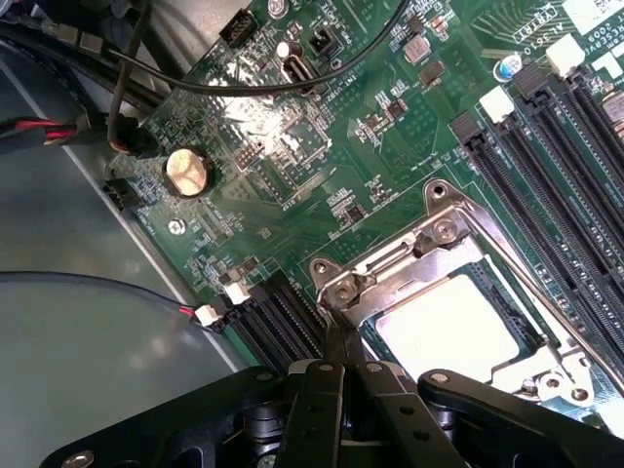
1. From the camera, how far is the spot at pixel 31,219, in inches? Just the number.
5.7
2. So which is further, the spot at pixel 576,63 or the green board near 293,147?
green board near 293,147
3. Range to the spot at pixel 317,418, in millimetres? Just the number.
83
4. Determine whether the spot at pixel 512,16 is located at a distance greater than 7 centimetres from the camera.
yes
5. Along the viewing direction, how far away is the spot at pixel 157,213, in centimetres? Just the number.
18.2
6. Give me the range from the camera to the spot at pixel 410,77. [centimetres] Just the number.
13.3
